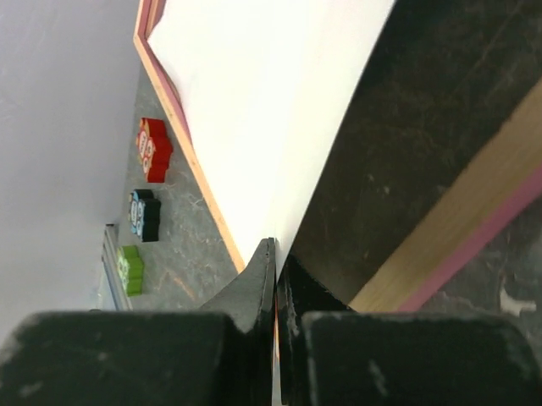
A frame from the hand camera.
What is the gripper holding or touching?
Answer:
The white panel
How far from the camera would you say the red toy block at (153, 148) is? Reply in plain English.
Answer:
The red toy block at (153, 148) is at a depth of 38.3 centimeters.
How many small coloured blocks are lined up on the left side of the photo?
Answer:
There are three small coloured blocks.
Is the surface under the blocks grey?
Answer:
Yes, it is grey.
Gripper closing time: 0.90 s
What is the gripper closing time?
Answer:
The gripper closing time is 0.90 s.
Depth ordering question: the blue toy block at (145, 216) in front of the spot at pixel (401, 116) relative to the camera?
Answer:
No.
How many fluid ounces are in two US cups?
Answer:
Two US cups hold 16 US fluid ounces.
How far off is the spot at pixel (190, 258) from whoever took this picture? Reply in plain English.
Answer:
The z-distance from the camera to the spot at pixel (190, 258) is 34.8 centimeters.
